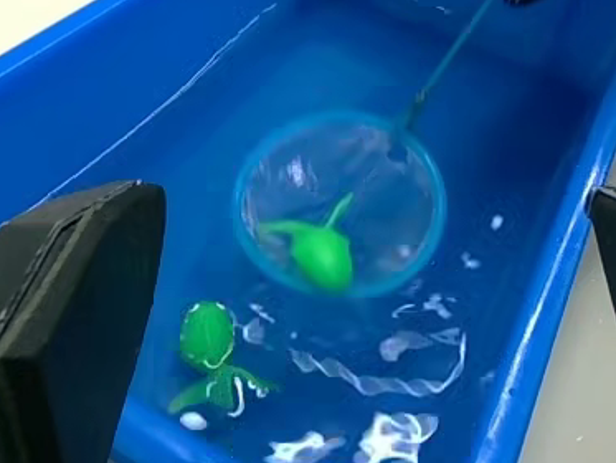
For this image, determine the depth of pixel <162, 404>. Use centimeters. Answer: About 20.0 cm.
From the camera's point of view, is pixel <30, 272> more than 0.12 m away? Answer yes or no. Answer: No.
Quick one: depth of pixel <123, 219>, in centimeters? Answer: About 8.0 cm.
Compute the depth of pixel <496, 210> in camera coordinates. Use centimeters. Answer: About 25.1 cm.
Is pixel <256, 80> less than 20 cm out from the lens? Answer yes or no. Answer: No.
